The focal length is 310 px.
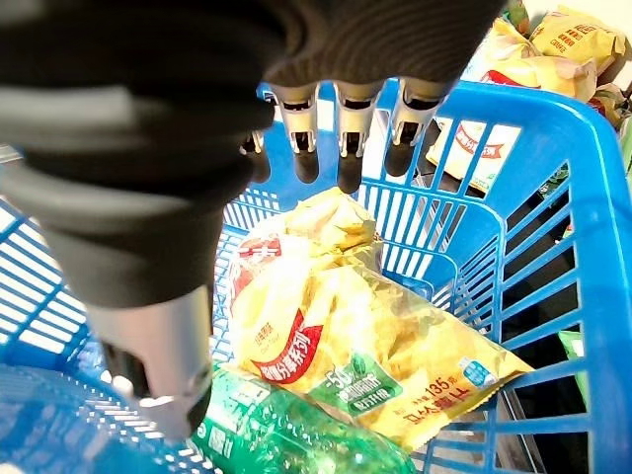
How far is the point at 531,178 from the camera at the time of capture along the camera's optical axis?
0.678 feet

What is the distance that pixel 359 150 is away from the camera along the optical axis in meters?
0.16

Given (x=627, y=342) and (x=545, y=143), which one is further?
(x=545, y=143)

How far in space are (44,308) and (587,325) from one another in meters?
0.37

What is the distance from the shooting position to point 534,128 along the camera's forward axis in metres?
0.20

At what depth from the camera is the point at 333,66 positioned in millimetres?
72

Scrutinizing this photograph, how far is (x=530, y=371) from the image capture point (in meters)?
0.16

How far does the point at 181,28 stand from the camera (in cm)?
4.4

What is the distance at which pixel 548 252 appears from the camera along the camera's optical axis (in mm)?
171

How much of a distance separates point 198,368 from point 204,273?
35 millimetres

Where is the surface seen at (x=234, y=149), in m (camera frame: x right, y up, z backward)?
(-0.013, 0.020, -0.062)

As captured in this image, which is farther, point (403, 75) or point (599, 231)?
point (599, 231)

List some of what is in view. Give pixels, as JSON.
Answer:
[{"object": "green snack bag", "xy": [295, 434]}, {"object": "yellow bag", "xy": [336, 336]}]

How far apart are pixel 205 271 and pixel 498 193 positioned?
0.24 metres

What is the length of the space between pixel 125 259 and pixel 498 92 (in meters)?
0.22

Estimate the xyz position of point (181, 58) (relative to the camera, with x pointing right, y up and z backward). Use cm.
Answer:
(-1.8, 2.8, -4.6)

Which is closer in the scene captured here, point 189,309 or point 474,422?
point 189,309

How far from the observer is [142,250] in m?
0.06
